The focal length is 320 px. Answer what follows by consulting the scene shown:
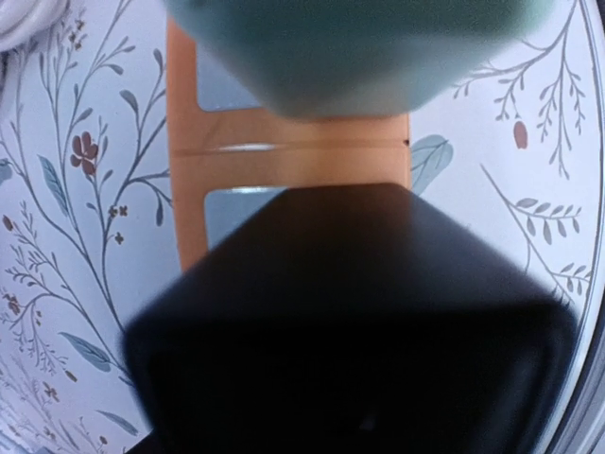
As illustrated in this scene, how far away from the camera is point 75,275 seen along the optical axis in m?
0.109

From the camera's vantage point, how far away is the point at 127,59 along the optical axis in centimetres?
8.9

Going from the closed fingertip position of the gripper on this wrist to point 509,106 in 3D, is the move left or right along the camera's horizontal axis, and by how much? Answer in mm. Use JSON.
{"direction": "right", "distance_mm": 63}

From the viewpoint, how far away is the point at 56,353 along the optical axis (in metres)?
0.123

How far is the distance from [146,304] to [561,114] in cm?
15.9

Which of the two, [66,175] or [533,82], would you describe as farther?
[66,175]

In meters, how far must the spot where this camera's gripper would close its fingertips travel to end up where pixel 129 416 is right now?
0.101

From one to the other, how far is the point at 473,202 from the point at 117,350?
0.145 meters

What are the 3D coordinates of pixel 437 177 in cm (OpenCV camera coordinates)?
(4.0, -1.3, 8.7)

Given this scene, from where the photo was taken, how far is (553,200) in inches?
3.29

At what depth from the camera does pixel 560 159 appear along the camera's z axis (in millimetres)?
80

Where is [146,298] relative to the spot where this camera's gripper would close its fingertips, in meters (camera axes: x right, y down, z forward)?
(-0.056, -0.025, 0.014)

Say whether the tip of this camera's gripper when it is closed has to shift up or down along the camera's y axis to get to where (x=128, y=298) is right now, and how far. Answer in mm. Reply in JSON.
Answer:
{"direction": "up", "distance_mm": 24}

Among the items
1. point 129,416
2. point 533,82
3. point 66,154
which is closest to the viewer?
point 533,82

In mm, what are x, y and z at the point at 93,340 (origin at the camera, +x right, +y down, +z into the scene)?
(-91, 52, 116)

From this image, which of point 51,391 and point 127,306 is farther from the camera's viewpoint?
point 51,391

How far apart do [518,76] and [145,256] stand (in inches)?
5.38

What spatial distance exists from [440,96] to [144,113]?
91 mm

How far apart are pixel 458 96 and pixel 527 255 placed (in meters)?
0.057

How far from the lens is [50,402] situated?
13.6cm

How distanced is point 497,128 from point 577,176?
3.7 centimetres

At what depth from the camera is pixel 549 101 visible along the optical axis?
77mm

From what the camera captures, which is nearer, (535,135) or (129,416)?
(535,135)

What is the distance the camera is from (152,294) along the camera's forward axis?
10.6cm

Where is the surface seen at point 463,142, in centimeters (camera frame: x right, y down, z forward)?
(4.8, -2.3, 8.4)

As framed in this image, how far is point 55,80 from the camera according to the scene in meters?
0.093

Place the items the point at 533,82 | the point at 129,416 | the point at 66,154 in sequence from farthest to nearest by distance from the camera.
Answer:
the point at 129,416
the point at 66,154
the point at 533,82
